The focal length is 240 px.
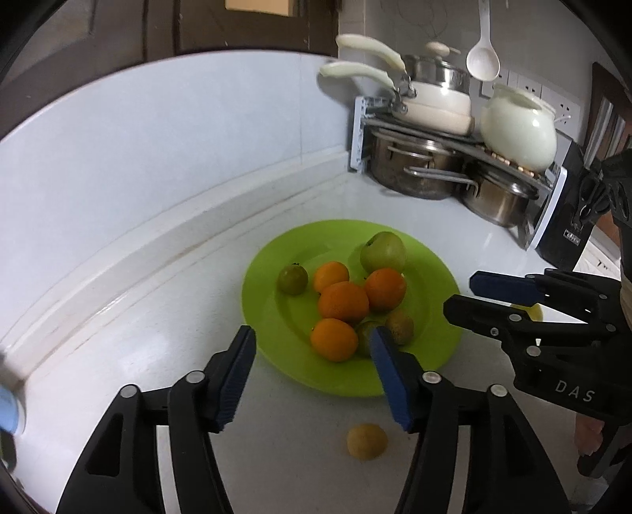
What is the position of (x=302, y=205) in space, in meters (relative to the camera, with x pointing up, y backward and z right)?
(0.103, -0.384, -0.017)

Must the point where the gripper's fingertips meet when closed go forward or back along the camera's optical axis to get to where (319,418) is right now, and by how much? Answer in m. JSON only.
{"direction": "forward", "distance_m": 0.027}

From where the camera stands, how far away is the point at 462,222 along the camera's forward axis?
0.363 meters

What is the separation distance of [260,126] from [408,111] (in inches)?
10.30

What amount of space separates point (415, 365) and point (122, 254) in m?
0.306

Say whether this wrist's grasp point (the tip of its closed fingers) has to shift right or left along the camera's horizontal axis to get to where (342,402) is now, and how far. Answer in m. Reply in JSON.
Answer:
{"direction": "right", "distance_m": 0.023}

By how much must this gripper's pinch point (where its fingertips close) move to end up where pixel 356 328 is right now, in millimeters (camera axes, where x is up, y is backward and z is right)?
(-14, -61, 35)

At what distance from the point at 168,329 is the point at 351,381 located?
0.182m

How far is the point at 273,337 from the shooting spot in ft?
0.630

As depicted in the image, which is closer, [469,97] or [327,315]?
[327,315]

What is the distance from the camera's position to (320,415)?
15.9cm

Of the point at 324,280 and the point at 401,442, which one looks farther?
the point at 324,280

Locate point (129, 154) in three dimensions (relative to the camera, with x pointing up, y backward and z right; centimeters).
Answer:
(12.3, -18.5, -19.9)

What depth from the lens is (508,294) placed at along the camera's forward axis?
12.4 cm

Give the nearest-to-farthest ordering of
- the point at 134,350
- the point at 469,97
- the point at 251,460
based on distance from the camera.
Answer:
1. the point at 251,460
2. the point at 134,350
3. the point at 469,97

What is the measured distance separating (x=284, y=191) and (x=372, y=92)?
331 mm

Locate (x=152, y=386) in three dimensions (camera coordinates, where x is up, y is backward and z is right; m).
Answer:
(-0.105, -0.163, -0.144)

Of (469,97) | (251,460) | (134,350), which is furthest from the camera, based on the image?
(469,97)

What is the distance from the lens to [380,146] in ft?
1.304

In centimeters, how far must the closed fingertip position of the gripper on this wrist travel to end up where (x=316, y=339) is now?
4.6

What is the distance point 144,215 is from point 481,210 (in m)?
0.546

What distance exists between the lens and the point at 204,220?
0.969ft

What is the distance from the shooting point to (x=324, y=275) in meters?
0.221

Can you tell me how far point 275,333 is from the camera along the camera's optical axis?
19.6cm

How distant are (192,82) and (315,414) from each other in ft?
1.161

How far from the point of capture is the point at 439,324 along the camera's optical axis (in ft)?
0.660

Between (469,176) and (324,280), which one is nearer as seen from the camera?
(324,280)
